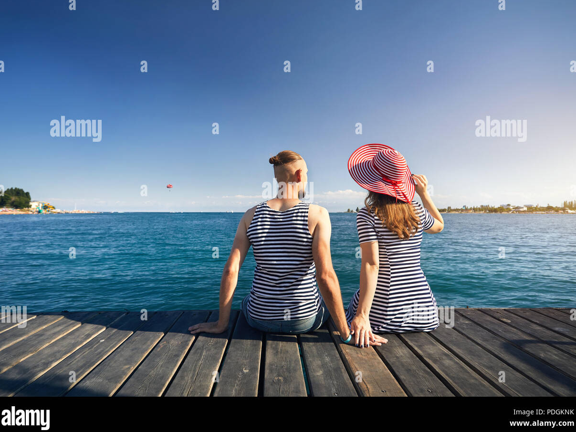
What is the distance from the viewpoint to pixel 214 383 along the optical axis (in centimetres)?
203

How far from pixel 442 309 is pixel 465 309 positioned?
36 centimetres

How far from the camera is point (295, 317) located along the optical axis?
2652mm

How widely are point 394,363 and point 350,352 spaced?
1.18 feet

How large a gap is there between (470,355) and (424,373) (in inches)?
23.3

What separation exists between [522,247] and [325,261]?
1062 inches

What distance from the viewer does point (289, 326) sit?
269 centimetres

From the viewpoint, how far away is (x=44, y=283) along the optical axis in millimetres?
12023

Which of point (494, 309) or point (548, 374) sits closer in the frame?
point (548, 374)

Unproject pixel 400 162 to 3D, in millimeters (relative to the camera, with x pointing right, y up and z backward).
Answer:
(976, 463, -2436)

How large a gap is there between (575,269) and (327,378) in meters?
18.1

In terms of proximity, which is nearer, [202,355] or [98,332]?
[202,355]

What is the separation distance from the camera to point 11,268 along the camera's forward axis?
15.0 meters

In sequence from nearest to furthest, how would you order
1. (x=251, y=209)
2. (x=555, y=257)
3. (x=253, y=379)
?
(x=253, y=379) < (x=251, y=209) < (x=555, y=257)

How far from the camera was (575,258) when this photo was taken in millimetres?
16750

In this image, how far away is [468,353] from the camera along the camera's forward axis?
2426 millimetres

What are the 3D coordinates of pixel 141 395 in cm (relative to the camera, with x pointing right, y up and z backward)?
(-98, -120, -190)

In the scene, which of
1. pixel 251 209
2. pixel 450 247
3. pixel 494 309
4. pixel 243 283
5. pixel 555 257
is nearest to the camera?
pixel 251 209

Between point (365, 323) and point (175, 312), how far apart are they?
2.30m

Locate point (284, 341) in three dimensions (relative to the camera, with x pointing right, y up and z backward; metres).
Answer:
(-0.03, -1.17, -2.64)

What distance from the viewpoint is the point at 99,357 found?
241 centimetres

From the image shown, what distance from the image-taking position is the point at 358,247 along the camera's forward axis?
21354 millimetres
